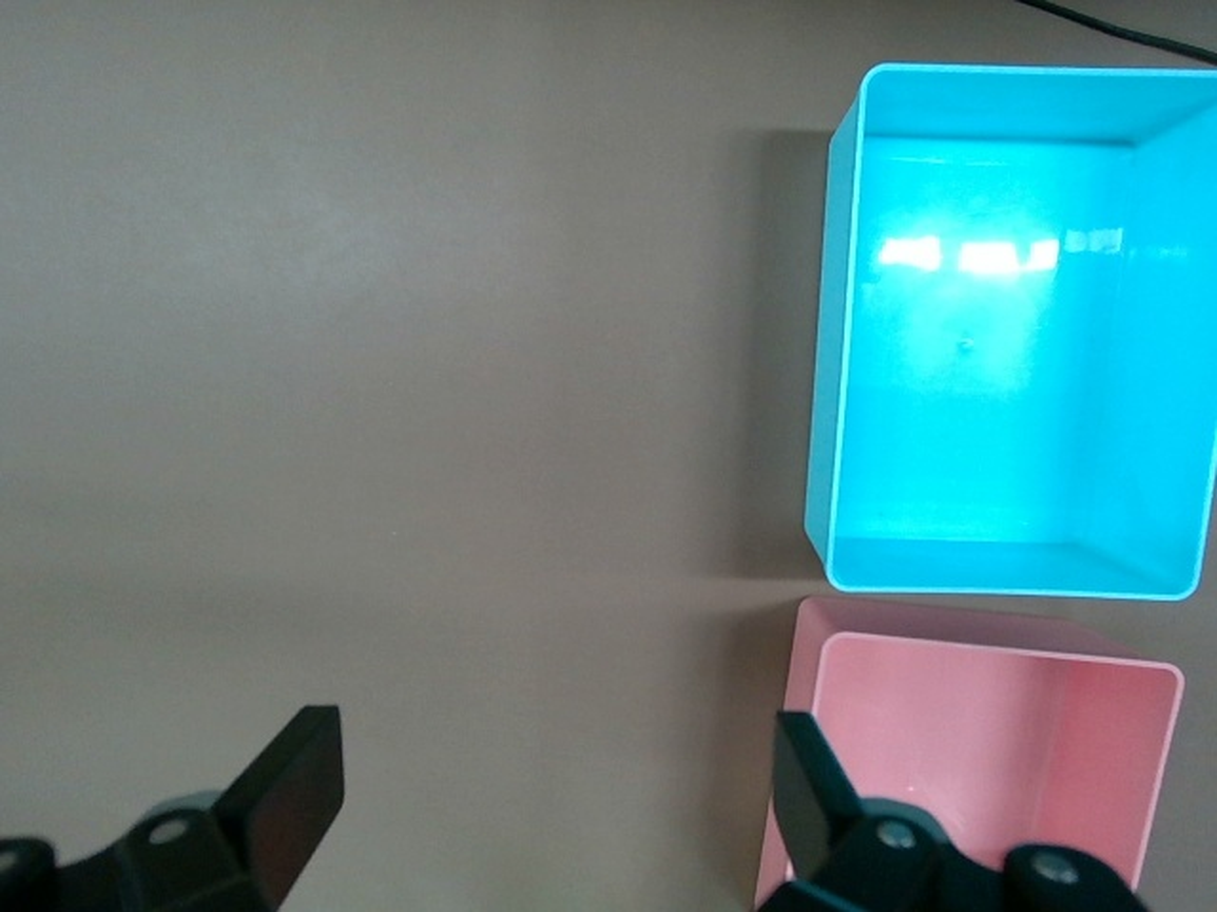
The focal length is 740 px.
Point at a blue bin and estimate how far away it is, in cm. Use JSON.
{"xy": [1016, 409], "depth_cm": 55.0}
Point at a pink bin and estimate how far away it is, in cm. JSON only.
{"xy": [1020, 726], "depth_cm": 58.1}
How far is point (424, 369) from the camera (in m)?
0.550
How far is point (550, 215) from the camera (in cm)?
53.2
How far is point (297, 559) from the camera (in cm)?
57.3
